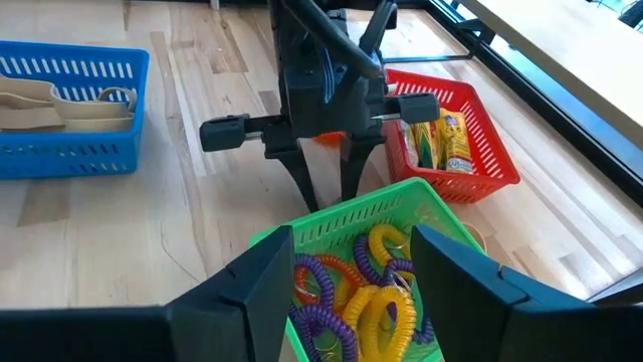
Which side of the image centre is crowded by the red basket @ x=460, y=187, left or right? right
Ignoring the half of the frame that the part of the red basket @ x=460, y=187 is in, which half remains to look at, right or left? left
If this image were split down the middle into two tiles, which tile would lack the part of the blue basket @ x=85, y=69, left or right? right
